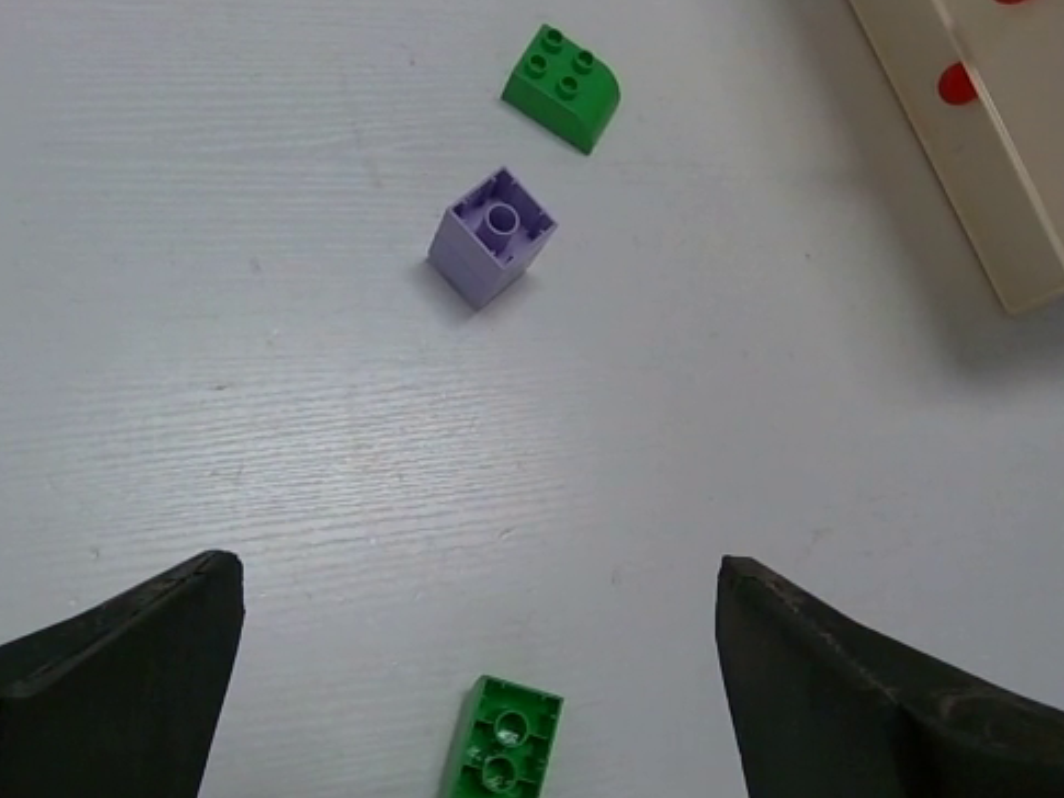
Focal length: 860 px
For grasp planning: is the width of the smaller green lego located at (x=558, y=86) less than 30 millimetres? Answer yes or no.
no
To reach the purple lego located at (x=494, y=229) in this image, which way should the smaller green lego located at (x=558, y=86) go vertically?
down
